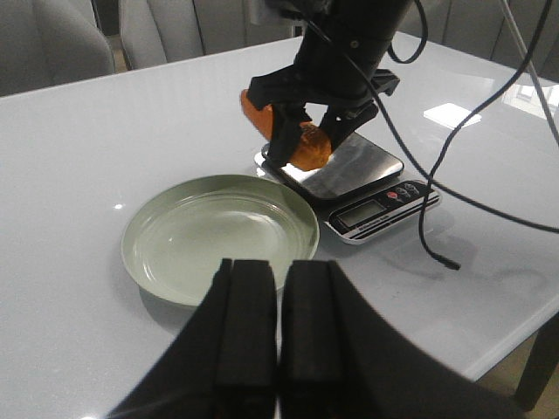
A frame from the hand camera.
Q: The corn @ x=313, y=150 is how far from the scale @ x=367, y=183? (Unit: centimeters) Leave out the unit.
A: 11.7
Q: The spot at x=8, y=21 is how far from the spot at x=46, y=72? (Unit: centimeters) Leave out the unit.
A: 12.7
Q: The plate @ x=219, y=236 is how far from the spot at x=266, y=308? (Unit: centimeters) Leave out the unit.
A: 37.3
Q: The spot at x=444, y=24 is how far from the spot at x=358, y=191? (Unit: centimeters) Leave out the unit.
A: 81.7
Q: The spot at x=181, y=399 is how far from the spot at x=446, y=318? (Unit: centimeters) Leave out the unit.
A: 37.2
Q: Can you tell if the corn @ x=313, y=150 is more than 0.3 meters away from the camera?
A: yes
